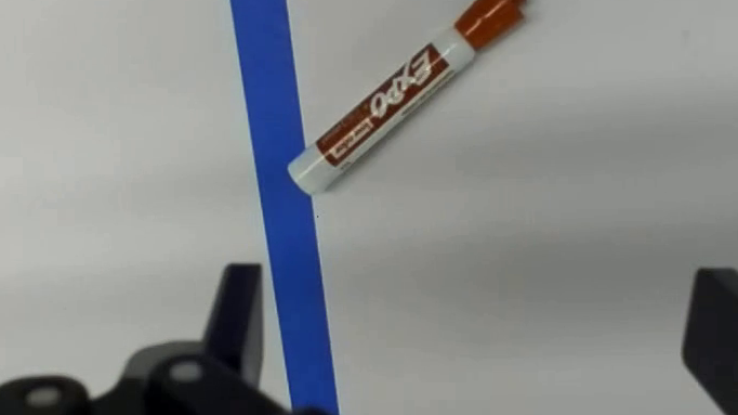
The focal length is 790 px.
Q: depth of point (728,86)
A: 34.1 cm.
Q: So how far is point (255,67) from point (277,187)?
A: 5.6 cm.
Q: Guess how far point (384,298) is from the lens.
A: 37.9 cm.
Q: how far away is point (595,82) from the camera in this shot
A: 34.2 cm.
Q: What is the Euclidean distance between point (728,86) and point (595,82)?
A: 5.4 cm.
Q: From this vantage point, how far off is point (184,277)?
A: 37.9 cm.
